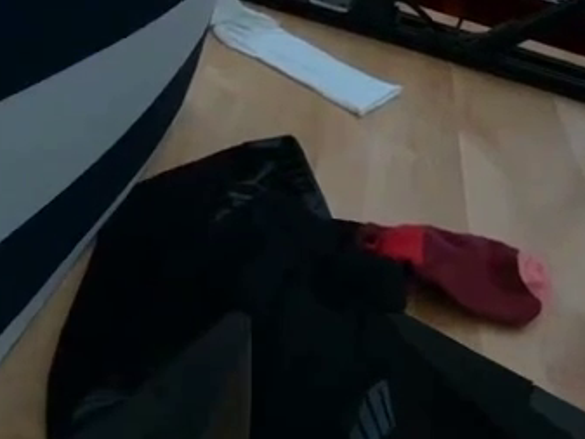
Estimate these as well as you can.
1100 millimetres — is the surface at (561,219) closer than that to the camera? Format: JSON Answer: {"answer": true}
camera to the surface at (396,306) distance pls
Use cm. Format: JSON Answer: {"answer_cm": 33.0}
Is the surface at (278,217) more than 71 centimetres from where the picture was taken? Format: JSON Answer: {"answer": false}
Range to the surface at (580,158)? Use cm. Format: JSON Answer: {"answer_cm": 59.9}
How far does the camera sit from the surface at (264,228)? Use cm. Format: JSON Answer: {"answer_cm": 36.8}
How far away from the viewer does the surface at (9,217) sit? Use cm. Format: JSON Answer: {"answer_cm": 21.4}
